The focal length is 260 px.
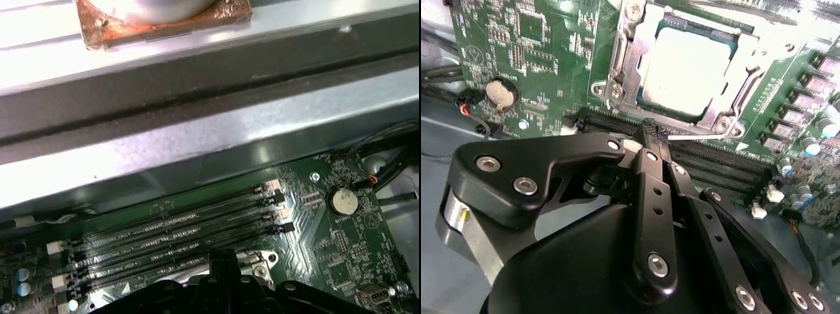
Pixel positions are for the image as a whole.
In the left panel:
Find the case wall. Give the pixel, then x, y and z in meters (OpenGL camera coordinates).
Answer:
(197, 124), at (-0.002, 0.006, -0.046)

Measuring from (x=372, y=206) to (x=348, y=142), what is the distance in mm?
54

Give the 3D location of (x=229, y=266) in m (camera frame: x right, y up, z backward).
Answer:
(0.011, -0.053, -0.129)

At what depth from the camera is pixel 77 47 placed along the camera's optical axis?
231 millimetres

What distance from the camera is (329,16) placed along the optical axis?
26.0 cm

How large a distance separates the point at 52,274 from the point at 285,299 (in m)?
0.14

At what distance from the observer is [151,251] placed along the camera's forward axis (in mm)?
179

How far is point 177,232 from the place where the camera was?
18.3 centimetres

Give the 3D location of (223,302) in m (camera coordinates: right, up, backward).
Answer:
(0.005, -0.051, -0.091)

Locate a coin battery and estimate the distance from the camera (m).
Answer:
(344, 201), 0.194 m

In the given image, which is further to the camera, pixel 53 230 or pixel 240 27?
pixel 240 27

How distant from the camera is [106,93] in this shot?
4.4cm

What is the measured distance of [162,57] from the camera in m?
0.24

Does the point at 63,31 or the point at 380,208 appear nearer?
the point at 380,208

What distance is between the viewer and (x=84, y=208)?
174 millimetres

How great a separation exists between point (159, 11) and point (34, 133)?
0.726 ft

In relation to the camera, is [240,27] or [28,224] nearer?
[28,224]

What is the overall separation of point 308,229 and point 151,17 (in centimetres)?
22.1

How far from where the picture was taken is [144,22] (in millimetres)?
232
